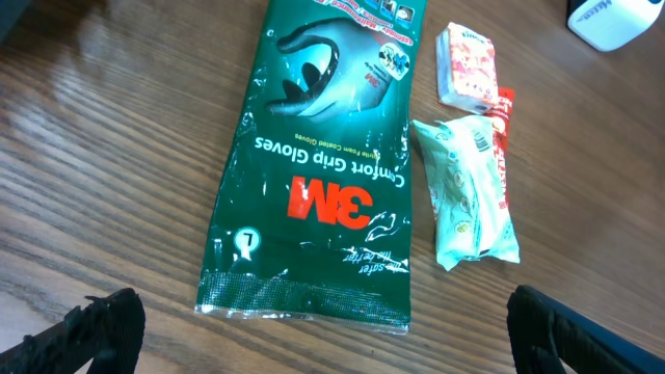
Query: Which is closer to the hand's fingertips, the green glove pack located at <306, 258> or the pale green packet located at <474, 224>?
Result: The green glove pack.
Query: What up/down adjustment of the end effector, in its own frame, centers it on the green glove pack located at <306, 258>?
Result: 6.3 cm down.
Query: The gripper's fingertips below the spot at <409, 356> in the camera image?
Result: No.
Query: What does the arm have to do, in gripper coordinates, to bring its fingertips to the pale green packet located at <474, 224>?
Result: 10.3 cm right, 5.9 cm down, 13.7 cm forward.
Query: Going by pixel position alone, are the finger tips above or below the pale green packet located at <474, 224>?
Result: Below.
